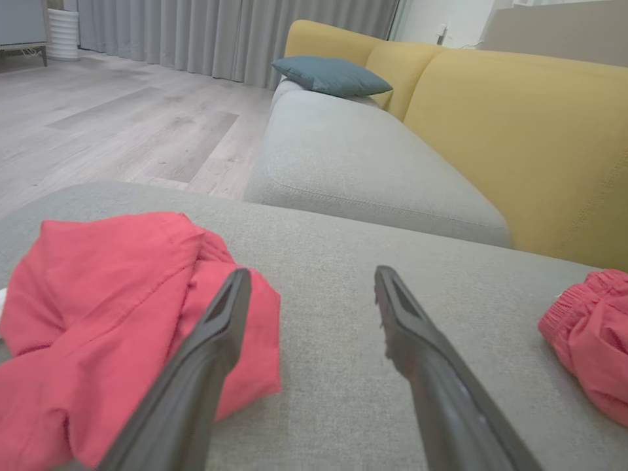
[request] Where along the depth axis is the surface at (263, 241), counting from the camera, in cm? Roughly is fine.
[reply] The surface at (263, 241) sits about 34 cm away.
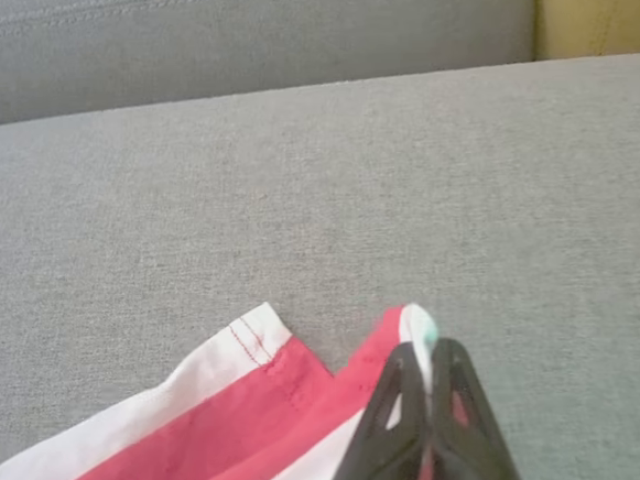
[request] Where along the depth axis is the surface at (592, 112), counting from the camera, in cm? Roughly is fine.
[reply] The surface at (592, 112) sits about 25 cm away.
